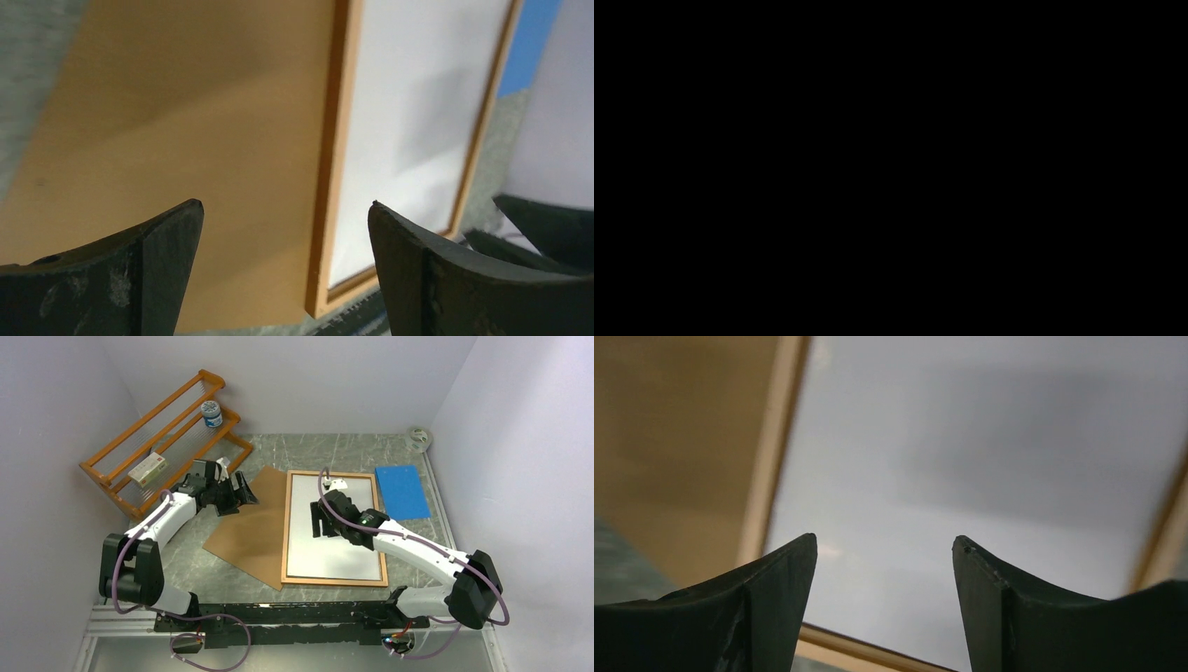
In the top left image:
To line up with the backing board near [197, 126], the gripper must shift left.
